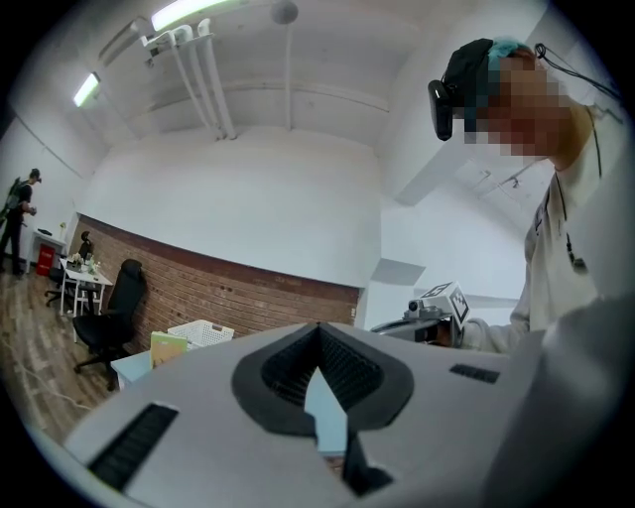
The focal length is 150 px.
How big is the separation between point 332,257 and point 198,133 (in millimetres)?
2414

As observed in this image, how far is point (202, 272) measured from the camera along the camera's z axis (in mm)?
1132

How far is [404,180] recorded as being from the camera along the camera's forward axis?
995 mm

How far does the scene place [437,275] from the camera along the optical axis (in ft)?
4.026

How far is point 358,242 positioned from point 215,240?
1179 millimetres

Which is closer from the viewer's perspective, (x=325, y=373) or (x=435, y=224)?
(x=325, y=373)

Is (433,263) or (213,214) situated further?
(433,263)

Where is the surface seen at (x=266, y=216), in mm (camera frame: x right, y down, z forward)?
(-421, -283, 1185)

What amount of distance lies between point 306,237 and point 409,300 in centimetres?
98.0

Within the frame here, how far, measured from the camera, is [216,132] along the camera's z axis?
1284 mm

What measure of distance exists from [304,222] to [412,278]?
0.981 meters

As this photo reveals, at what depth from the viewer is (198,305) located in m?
1.055

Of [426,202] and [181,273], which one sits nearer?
[181,273]

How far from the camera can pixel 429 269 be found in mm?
1229

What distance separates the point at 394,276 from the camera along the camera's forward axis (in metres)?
1.054

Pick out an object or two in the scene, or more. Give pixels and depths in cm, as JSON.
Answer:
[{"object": "basket", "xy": [200, 334], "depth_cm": 77.9}]

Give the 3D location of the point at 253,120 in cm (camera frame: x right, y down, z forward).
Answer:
(-80.0, -164.1, 143.9)

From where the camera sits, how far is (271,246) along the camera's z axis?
1.124 metres
